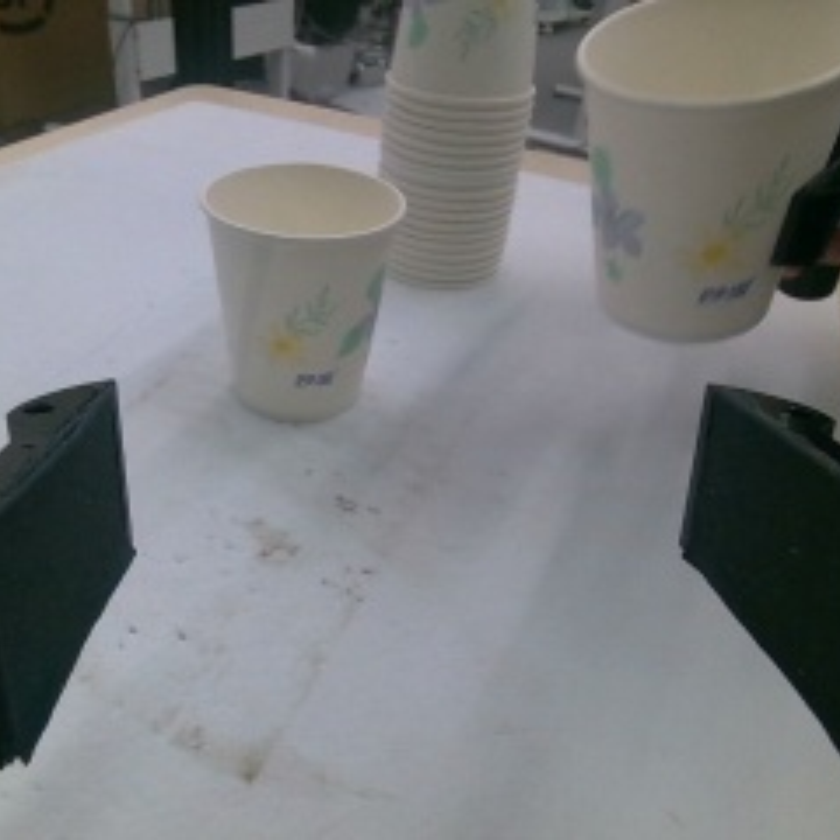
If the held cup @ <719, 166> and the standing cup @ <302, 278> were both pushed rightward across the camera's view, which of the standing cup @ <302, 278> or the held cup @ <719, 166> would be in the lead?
The held cup.
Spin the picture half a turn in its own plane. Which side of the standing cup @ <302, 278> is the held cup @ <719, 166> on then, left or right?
Left.
